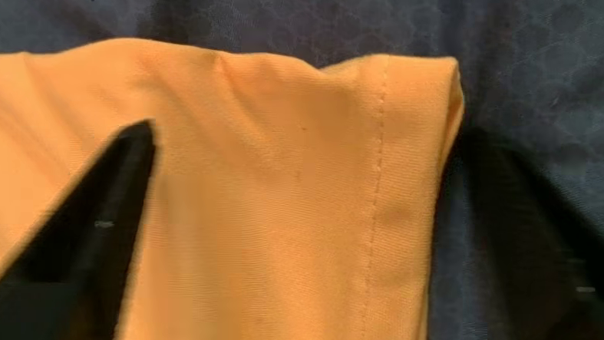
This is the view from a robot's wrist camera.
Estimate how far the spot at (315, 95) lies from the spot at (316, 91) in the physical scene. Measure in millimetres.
1 mm
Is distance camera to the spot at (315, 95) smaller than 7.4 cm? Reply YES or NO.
NO
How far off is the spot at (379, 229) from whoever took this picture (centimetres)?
12.2 cm
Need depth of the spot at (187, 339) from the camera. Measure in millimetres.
140 mm
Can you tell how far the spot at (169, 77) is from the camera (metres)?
0.127 m
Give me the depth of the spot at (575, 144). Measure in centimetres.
11.2 cm
